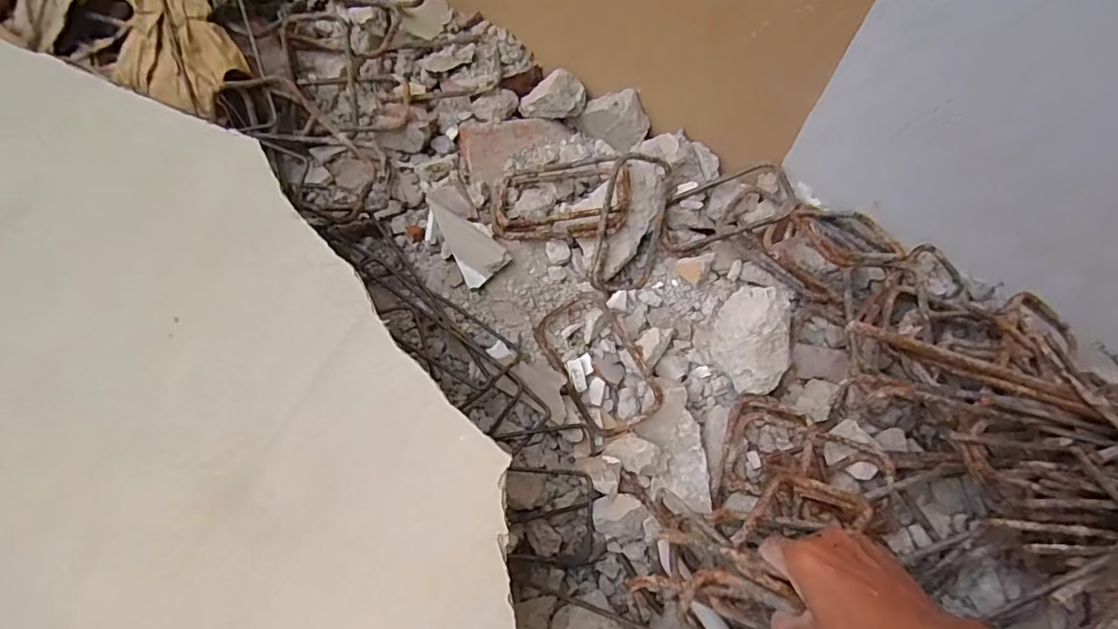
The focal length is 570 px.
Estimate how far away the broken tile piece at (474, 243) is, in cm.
62.3
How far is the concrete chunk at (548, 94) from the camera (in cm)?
70.5
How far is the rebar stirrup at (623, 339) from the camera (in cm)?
58.3
